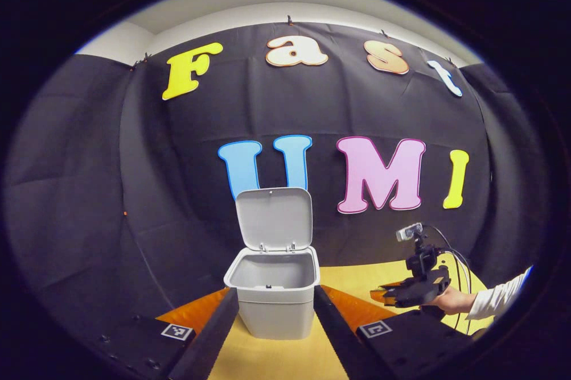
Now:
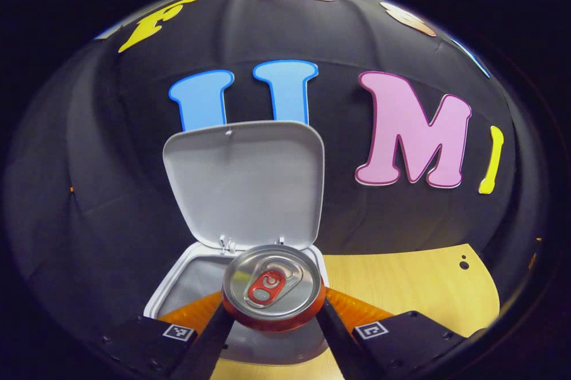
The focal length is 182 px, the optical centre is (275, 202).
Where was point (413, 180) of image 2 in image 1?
[378, 207]
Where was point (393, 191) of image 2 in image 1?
[366, 215]
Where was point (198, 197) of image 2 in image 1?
[251, 221]
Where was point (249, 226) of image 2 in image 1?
[277, 236]
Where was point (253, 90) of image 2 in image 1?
[273, 156]
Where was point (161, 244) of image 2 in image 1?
[197, 261]
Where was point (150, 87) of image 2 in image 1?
[201, 145]
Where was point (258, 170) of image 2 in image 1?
[283, 208]
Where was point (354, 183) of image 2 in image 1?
[337, 213]
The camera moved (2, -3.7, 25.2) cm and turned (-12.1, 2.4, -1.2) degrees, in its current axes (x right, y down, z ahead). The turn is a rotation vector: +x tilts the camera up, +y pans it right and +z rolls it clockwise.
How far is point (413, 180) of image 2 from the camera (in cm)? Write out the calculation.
In image 1: (378, 207)
Lens distortion: too large to triangulate
Depth ≈ 36.0 cm
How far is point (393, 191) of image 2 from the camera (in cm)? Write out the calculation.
In image 1: (366, 215)
Lens distortion: too large to triangulate
Depth ≈ 39.2 cm
